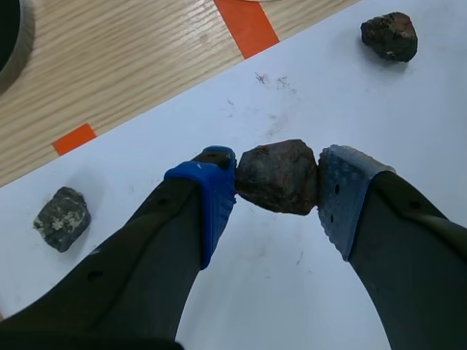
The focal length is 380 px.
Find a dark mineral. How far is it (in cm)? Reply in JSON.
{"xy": [390, 36], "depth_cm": 17.3}
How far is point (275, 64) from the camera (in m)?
0.190
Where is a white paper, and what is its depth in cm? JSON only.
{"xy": [434, 150], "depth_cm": 19.4}
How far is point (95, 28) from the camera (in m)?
0.185
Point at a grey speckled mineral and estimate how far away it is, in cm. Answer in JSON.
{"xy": [62, 217], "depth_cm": 16.1}
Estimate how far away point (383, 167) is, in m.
0.116
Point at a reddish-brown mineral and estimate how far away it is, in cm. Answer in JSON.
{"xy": [277, 176], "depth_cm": 13.2}
